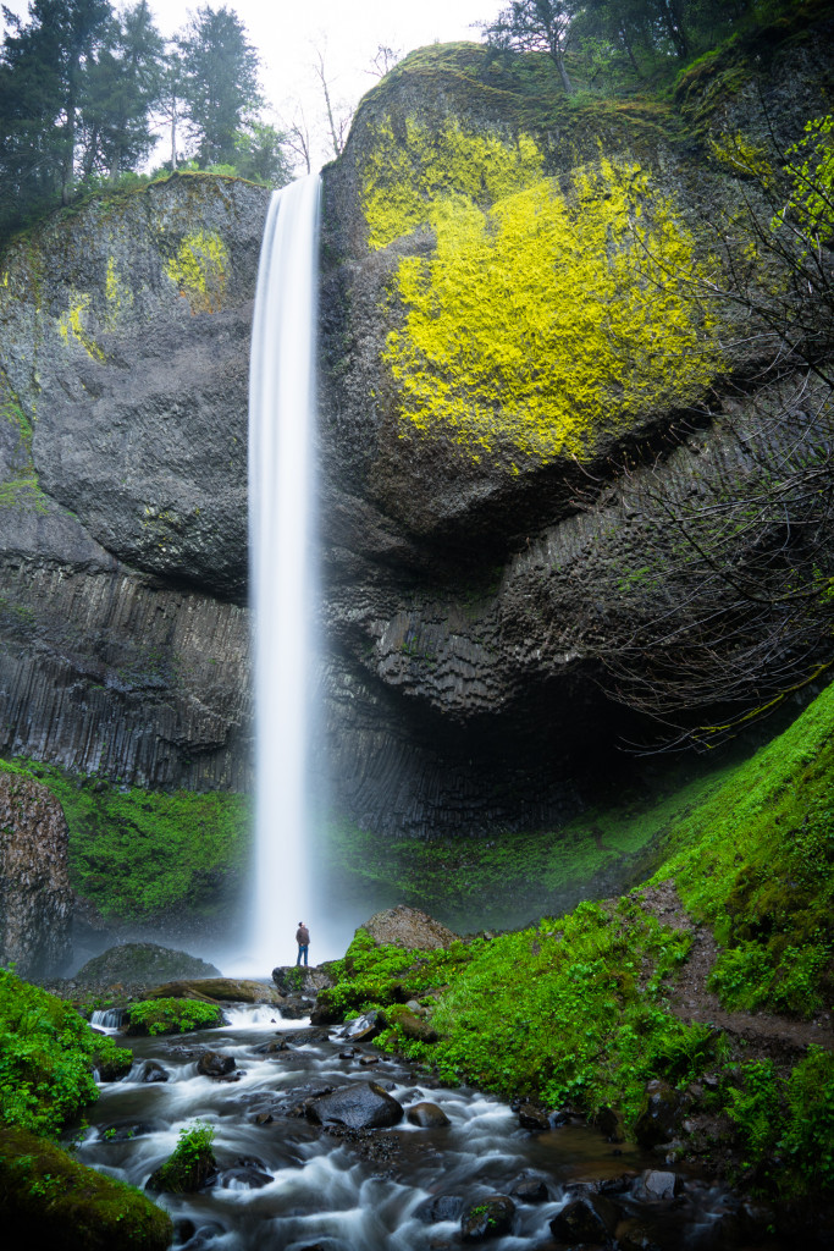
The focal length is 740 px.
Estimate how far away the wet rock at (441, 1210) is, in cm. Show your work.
Edges: (414, 1213), (463, 1207)
Real span ≈ 31.1 cm
Span in the image = sqrt((463 - 414)^2 + (1213 - 1207)^2) = 49 px
Depth = focal length * real span / span in the image = 740 * 31.1 / 49 = 469.7 cm
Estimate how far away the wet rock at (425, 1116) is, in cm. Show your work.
Edges: (407, 1118), (448, 1118)
Real span ≈ 33.3 cm
Span in the image = 448 - 407 = 41 px
Depth = focal length * real span / span in the image = 740 * 33.3 / 41 = 601.0 cm
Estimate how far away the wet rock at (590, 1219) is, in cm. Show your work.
Edges: (551, 1221), (619, 1220)
Real span ≈ 38.5 cm
Span in the image = sqrt((619 - 551)^2 + (1221 - 1220)^2) = 68 px
Depth = focal length * real span / span in the image = 740 * 38.5 / 68 = 419.0 cm
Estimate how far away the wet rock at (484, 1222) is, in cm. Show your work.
Edges: (460, 1218), (514, 1218)
Real span ≈ 32.0 cm
Span in the image = 514 - 460 = 54 px
Depth = focal length * real span / span in the image = 740 * 32.0 / 54 = 438.5 cm
